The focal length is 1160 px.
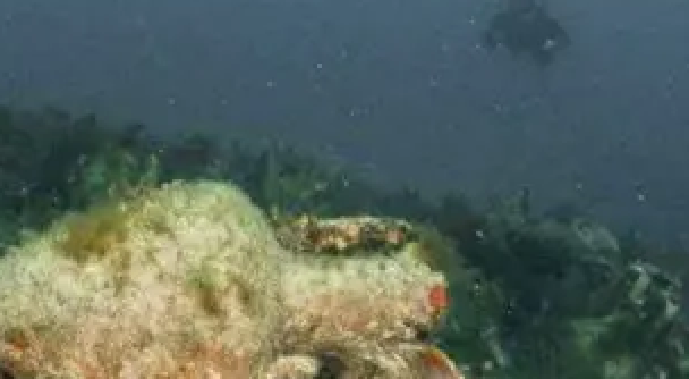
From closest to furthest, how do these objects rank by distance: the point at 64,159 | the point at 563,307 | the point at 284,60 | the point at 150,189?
the point at 150,189
the point at 563,307
the point at 64,159
the point at 284,60

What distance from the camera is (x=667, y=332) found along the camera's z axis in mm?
6179

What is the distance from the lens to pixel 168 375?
3.47 m

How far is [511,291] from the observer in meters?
6.62

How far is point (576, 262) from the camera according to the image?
695 cm

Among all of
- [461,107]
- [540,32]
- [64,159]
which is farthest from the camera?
[461,107]

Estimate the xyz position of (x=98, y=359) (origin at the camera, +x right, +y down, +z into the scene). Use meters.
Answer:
(-0.75, 0.52, 3.49)

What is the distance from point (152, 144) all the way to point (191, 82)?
49175mm

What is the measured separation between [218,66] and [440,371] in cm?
6142

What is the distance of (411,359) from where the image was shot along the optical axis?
3.94 meters

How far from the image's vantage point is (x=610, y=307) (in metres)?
6.34

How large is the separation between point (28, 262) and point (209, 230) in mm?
593

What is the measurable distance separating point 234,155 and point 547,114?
143ft

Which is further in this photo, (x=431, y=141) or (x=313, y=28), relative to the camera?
(x=313, y=28)

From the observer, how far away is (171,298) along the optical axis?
11.2 ft

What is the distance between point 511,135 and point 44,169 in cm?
4061

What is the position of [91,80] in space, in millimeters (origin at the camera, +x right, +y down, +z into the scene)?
(-12113, -5211, 54911)

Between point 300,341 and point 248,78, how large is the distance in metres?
59.3

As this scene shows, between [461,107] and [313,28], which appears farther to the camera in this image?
[313,28]

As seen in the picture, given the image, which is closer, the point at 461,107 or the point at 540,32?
the point at 540,32

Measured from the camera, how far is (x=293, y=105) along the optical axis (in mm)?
55073

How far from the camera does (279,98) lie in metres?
57.3

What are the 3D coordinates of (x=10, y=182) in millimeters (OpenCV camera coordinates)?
(-2254, -46, 7707)
